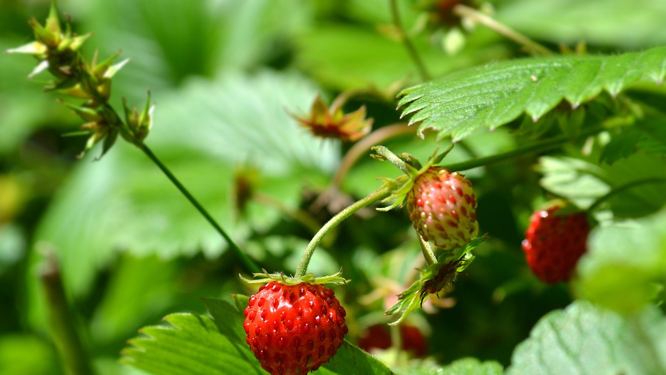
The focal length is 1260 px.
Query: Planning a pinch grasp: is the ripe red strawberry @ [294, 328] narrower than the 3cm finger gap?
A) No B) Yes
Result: B
